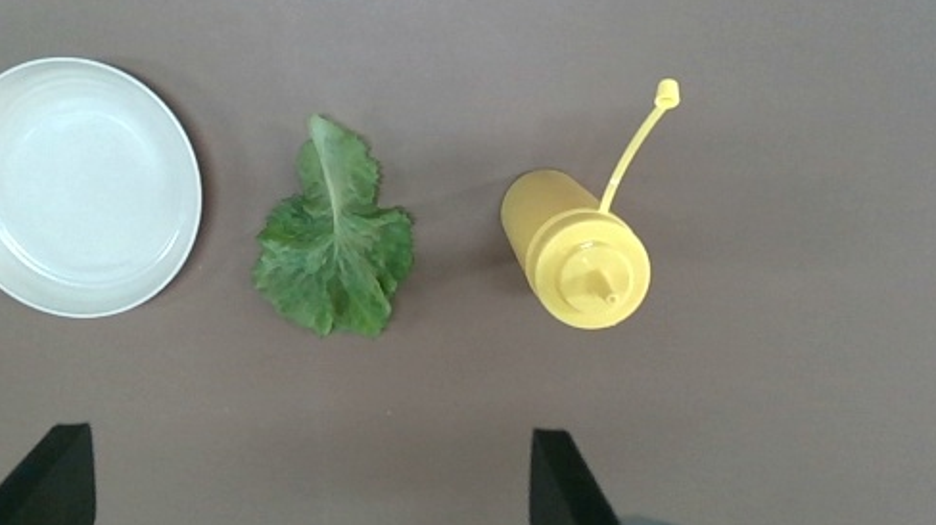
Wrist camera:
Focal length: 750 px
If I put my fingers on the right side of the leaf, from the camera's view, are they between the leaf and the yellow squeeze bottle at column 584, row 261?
yes
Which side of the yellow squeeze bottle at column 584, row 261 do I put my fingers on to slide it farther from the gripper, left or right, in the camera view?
left
